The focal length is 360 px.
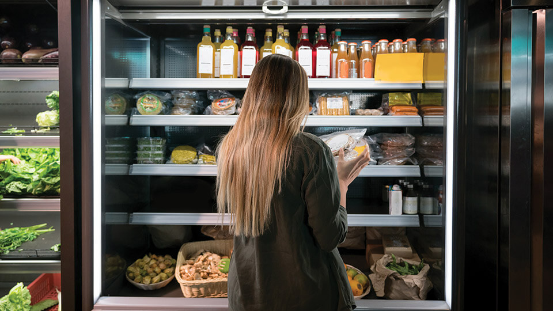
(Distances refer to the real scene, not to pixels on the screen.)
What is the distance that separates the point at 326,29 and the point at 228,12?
2.34ft

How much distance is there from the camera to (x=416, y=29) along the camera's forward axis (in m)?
2.20

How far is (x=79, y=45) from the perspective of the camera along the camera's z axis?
174 centimetres

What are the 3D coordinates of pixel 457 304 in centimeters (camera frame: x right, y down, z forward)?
(87, 72, 172)

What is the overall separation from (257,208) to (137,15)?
149 centimetres

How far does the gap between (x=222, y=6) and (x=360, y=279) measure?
1730 millimetres

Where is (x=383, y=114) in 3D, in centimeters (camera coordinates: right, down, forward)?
(67, -26, 226)

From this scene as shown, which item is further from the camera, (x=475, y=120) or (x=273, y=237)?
(x=475, y=120)

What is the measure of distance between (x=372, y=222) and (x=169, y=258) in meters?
1.32

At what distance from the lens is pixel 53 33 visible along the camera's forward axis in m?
2.35

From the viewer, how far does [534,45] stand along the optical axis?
156 centimetres

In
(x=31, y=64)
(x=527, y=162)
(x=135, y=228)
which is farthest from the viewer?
(x=135, y=228)

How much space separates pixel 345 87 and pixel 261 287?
1.20m

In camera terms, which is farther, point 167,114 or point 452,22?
point 167,114

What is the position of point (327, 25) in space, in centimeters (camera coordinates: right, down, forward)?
(33, -85, 235)

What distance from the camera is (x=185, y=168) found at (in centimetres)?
207

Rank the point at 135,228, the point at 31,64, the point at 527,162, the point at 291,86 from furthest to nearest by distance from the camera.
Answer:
1. the point at 135,228
2. the point at 31,64
3. the point at 527,162
4. the point at 291,86

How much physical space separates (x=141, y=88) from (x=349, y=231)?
64.2 inches

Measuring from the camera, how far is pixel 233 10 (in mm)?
2045

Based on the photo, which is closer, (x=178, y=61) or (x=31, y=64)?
(x=31, y=64)

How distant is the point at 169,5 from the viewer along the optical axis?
6.70 feet

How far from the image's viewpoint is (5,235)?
2.06 meters

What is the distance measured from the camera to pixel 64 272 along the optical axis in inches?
69.1
